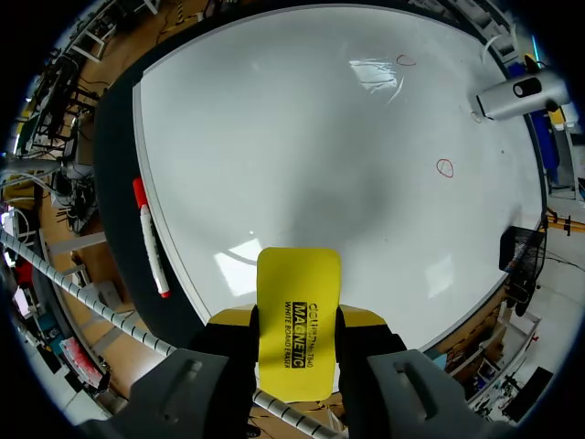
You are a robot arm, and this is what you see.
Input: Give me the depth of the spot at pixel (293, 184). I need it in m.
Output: 0.182 m
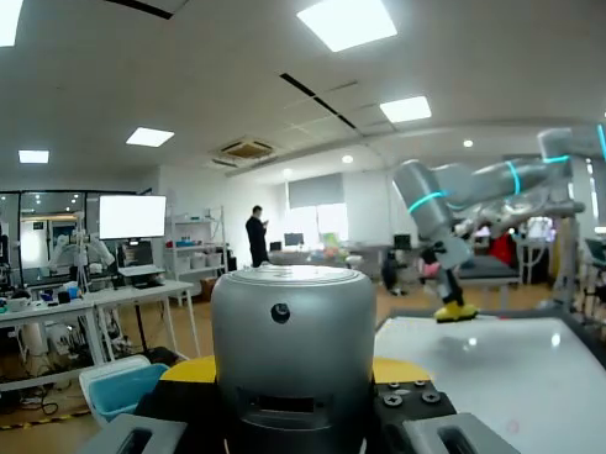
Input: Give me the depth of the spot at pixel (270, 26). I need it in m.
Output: 1.556 m
